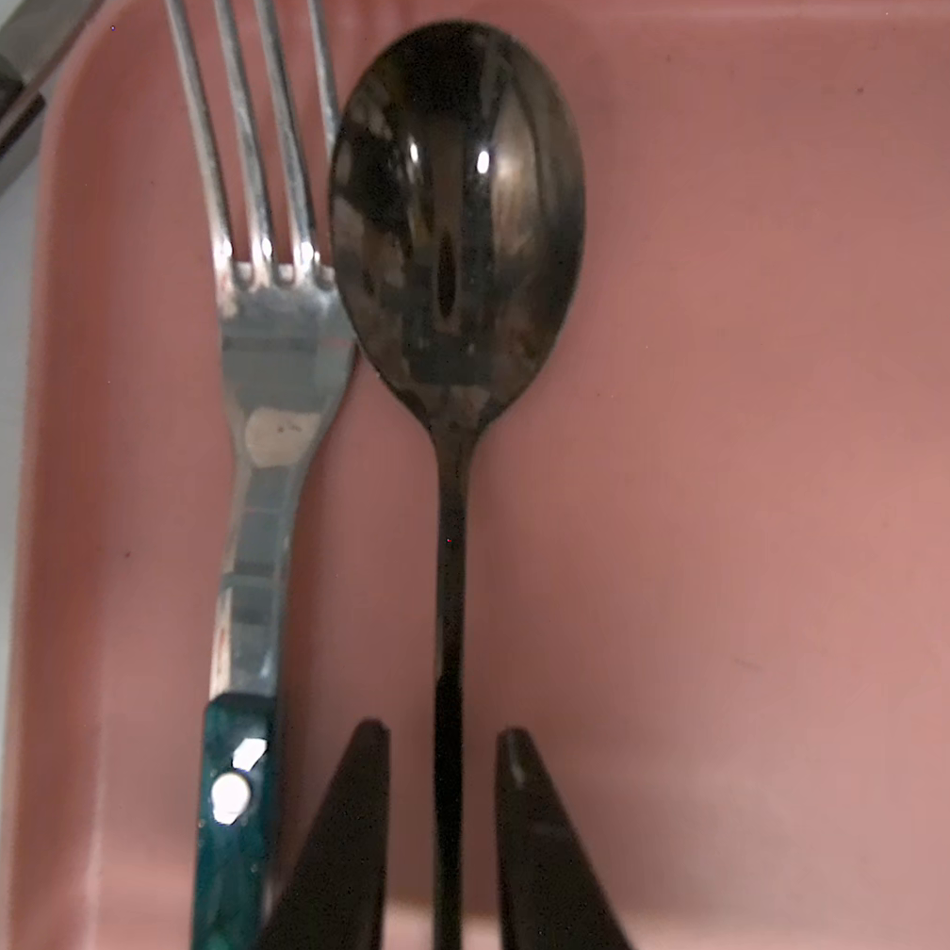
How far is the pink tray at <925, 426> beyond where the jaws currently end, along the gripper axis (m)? 0.023 m
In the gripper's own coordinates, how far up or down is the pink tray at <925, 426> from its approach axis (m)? Up by 0.039 m
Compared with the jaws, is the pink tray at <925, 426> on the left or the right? Right
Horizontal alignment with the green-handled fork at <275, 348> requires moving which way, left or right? Left
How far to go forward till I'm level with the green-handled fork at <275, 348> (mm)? 34 mm
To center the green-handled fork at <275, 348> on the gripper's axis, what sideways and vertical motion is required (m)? Left by 0.028 m; up by 0.047 m
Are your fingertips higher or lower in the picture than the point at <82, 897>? Higher
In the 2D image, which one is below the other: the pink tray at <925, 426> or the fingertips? The fingertips
